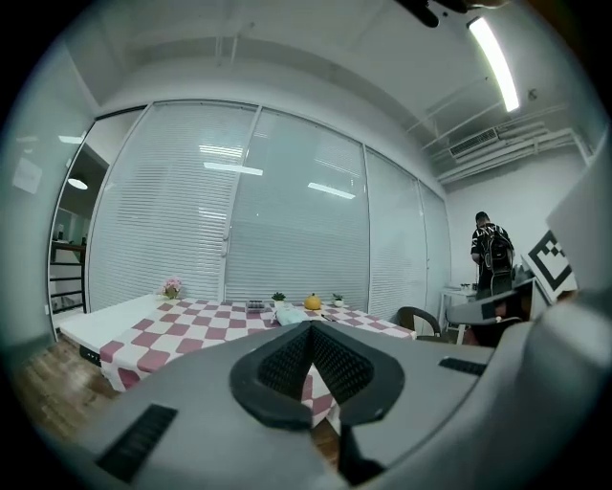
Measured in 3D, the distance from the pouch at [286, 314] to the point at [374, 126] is 222.4 cm.
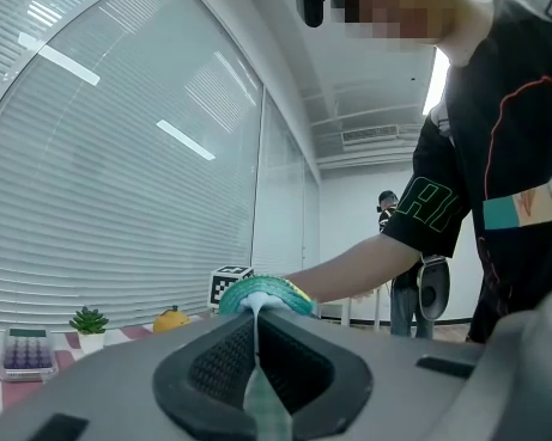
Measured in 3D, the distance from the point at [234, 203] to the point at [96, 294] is 65.6 cm.
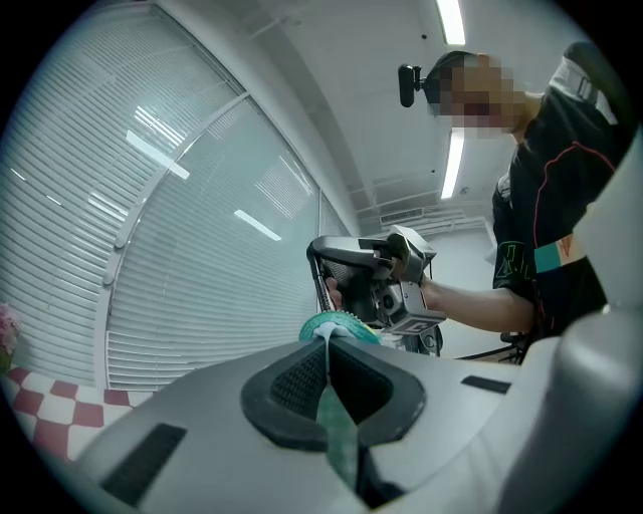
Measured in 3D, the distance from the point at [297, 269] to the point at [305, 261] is 11.6 cm.
